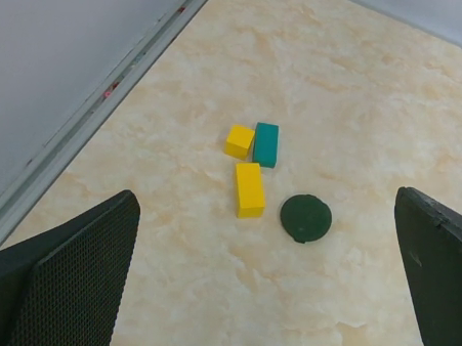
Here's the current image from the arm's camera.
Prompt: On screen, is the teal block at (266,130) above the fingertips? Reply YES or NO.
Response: YES.

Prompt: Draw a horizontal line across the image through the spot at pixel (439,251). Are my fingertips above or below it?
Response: Above.

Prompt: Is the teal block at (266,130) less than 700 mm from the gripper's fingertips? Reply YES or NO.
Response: YES.

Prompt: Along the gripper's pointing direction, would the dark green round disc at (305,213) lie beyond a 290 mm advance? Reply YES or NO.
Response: NO.

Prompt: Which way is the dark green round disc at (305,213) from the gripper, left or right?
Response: Right.

